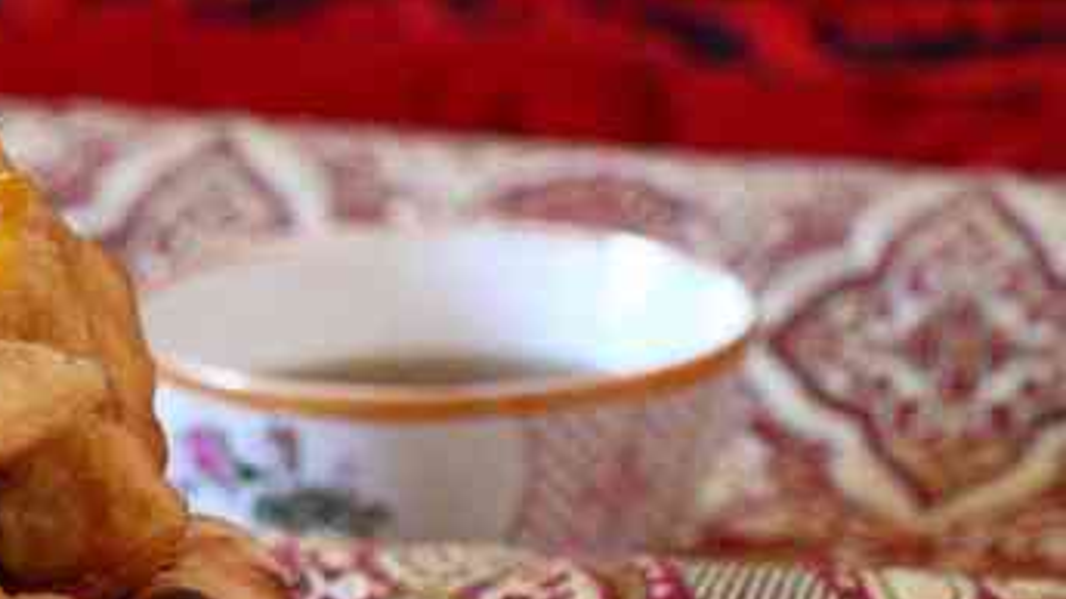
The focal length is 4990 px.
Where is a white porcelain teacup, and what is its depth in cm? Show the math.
Position in the image: (452, 384)
Edges: (162, 384), (736, 384)
Size in pixels = 736 − 162 = 574 px
Real size ≈ 12.2 cm
Depth = focal length × real size ÷ size in pixels = 4990 × 12.2 ÷ 574 = 106.1 cm
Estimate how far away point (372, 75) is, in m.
1.418
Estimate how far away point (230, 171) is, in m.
1.316
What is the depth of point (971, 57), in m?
1.421
